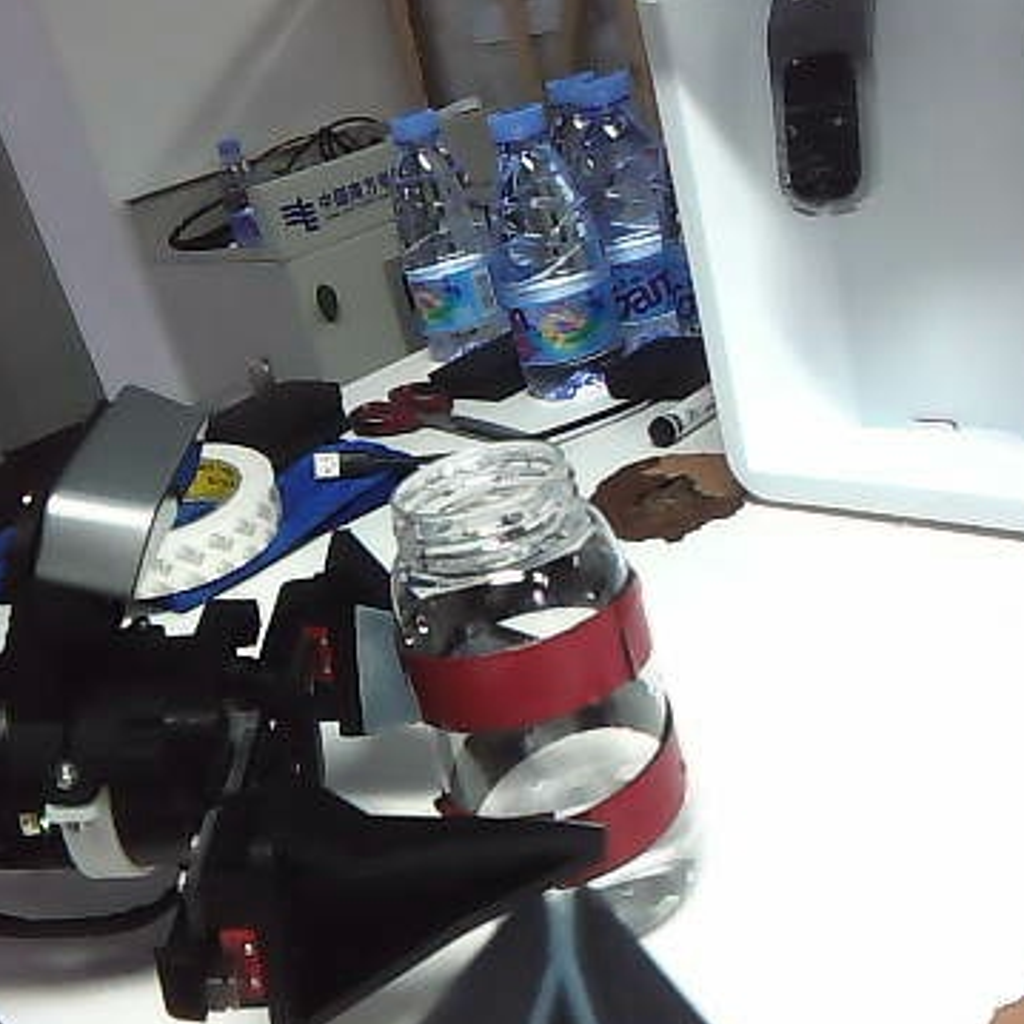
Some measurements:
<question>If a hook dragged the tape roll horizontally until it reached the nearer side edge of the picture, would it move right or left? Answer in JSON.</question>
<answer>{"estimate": "left"}</answer>
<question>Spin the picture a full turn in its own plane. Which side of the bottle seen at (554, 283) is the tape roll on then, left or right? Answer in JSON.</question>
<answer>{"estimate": "left"}</answer>
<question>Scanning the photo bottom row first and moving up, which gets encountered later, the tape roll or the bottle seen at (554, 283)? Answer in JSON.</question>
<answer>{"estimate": "the bottle"}</answer>
